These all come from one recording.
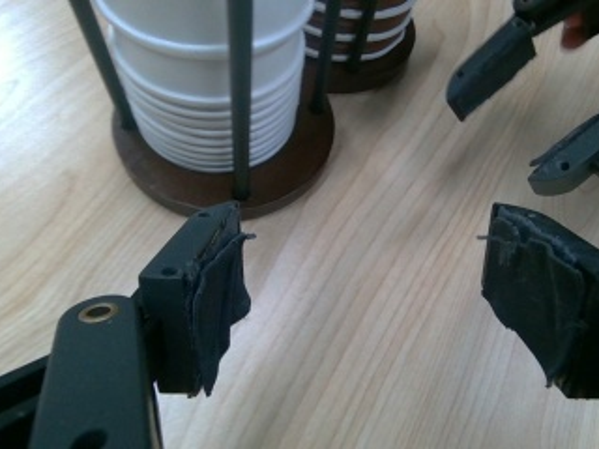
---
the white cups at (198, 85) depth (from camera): 14 cm
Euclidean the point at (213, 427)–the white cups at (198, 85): 12 cm
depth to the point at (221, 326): 9 cm
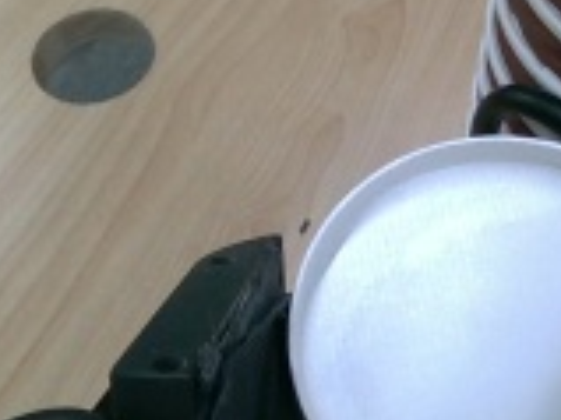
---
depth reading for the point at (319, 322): 10 cm
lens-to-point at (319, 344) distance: 10 cm
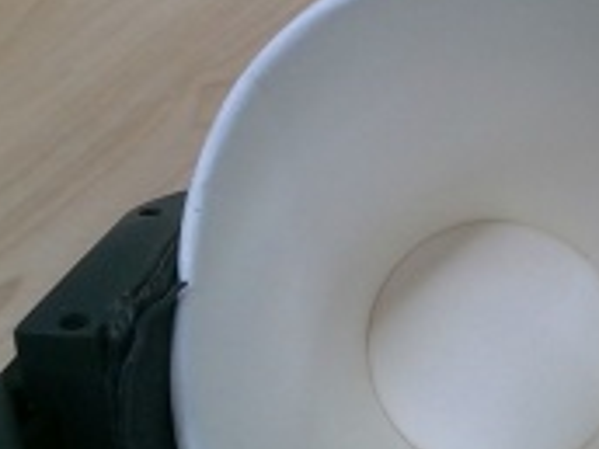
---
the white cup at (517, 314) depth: 13 cm
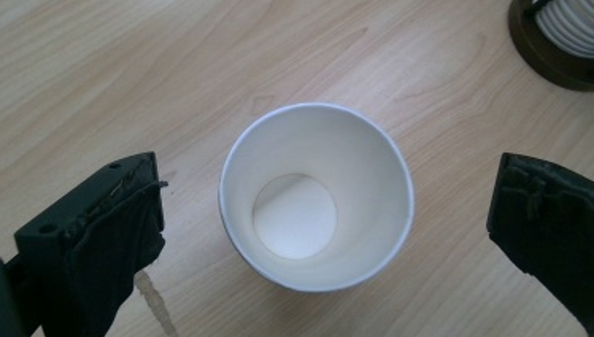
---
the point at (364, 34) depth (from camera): 26 cm
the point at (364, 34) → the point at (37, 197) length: 25 cm
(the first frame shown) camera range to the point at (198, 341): 8 cm
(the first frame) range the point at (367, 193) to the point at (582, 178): 9 cm
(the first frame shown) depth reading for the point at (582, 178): 14 cm
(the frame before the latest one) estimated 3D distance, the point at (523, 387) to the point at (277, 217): 6 cm
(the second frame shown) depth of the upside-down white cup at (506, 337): 9 cm
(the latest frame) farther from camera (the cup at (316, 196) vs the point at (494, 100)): the point at (494, 100)
